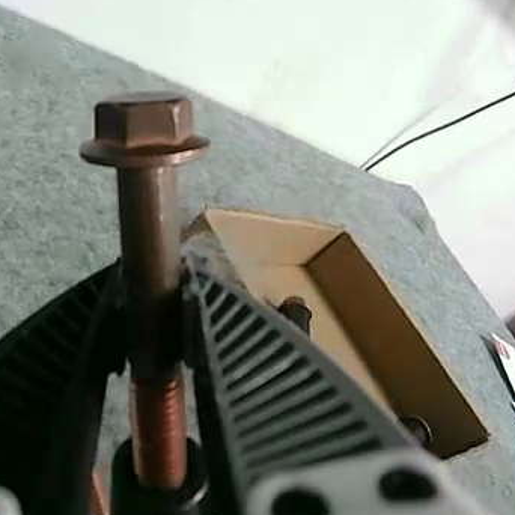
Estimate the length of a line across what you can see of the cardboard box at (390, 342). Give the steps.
Actual size ≈ 18.3 cm
Edges: (238, 211), (479, 419)
Size in the image = √((479 − 238)² + (419 − 211)²) = 318 px
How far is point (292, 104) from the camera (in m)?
0.63
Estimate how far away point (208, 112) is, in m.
0.57
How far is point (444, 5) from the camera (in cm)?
61.0
